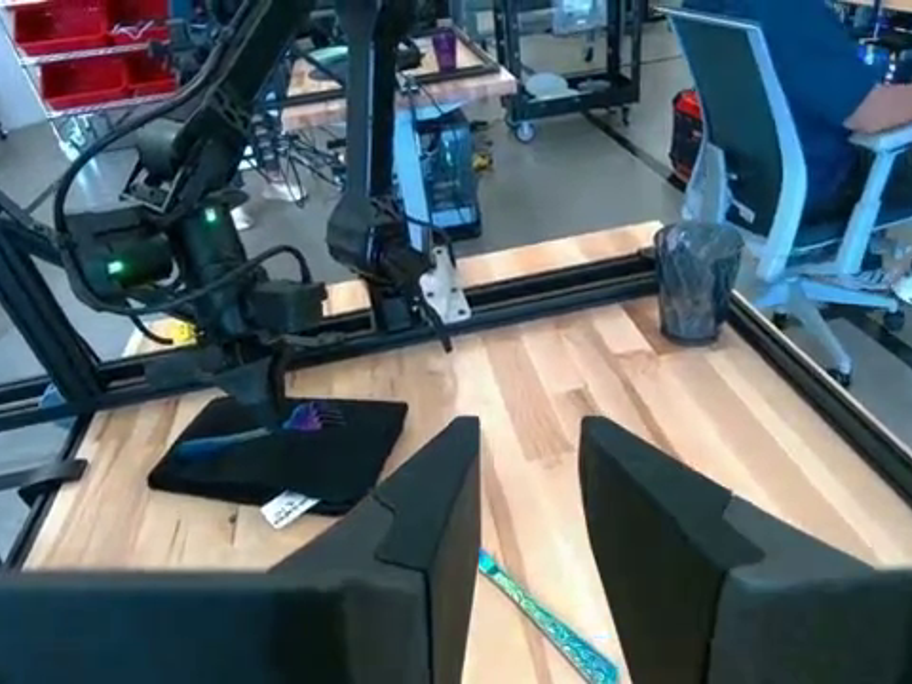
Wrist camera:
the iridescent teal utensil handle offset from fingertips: Right: 5 cm, down: 29 cm, forward: 22 cm
